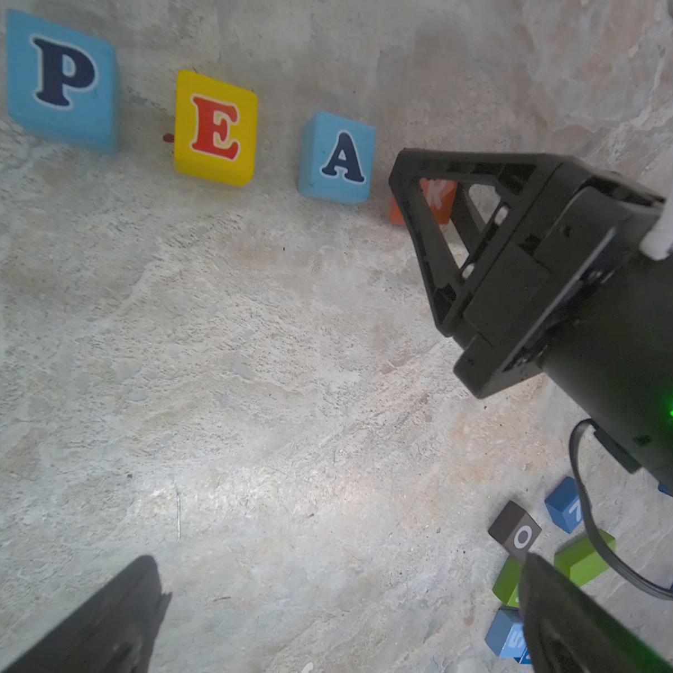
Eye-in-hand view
lateral offset of the block at <60, 64> from the gripper fingers, in meters? Roughly is fine. Reply in plain English.
Answer: I'd say 0.09 metres left.
For a student exercise: find the displacement, in the gripper frame, from the fingertips to the cube at <337, 138>. In meters, please. Roughly is fine. Reply in plain English.
Answer: The fingertips need to go 0.00 metres left, 0.09 metres up and 0.12 metres forward.
What's the depth to the block at <60, 64>, in meters? Roughly is fine. Reply in plain English.
Answer: Close to 0.12 metres.
In the end effector frame, what up/down move lines me up with the block at <60, 64>, in meters? Roughly is fine. Reply in plain English.
Answer: Roughly 0.11 metres up.
